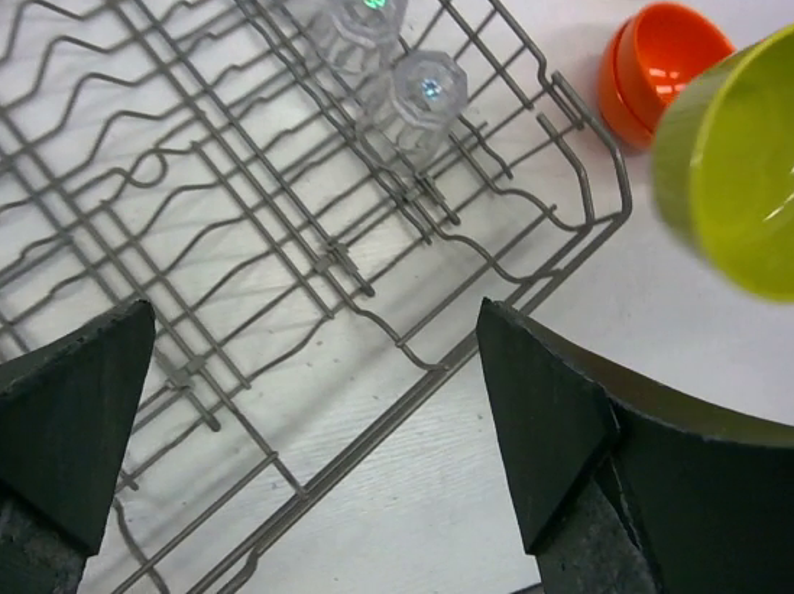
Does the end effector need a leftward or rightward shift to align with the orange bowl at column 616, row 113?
Right

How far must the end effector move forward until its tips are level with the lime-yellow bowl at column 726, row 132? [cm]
11.7cm

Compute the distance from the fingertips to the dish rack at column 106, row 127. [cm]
26.1cm

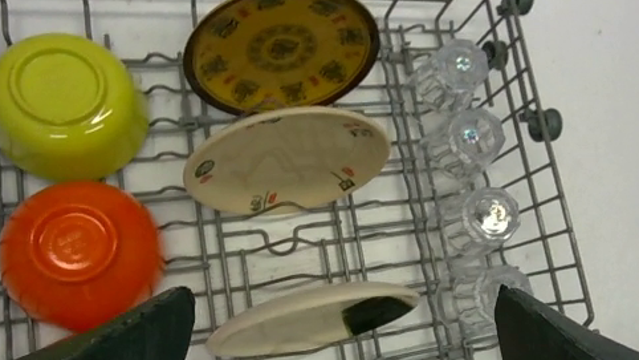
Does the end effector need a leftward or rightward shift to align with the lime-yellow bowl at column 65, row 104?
Left

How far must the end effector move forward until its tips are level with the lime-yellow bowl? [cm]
22.2cm

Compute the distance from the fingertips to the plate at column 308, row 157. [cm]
27.1cm

